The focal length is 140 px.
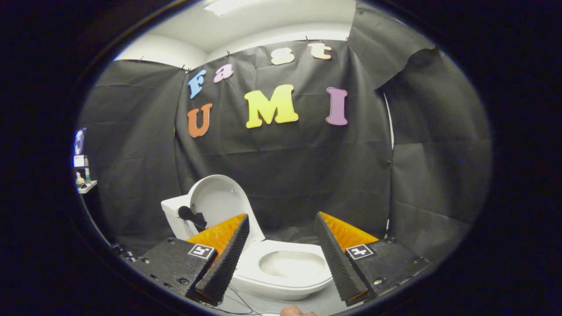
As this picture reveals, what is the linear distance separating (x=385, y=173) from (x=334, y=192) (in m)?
0.404

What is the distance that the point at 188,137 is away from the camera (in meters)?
1.125

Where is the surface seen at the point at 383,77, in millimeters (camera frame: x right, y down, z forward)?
(625, -598, 561)

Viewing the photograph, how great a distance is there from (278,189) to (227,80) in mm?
1214

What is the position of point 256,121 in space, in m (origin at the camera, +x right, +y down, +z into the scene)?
(-0.215, -0.334, 1.006)

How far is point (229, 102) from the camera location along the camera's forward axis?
3.431ft

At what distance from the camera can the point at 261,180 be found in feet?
3.500

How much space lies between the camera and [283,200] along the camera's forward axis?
105.7 centimetres

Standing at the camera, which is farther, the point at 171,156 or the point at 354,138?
the point at 171,156

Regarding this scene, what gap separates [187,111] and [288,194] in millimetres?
1371

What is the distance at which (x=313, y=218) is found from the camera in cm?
103.2

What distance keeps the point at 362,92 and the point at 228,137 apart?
43.67 inches

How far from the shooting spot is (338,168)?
949 mm

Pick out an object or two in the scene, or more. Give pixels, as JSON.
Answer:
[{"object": "seat", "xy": [281, 281]}]

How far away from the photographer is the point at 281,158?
1.015 metres

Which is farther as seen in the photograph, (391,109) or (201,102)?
(201,102)

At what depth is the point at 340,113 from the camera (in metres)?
0.878

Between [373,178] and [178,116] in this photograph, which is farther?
[178,116]
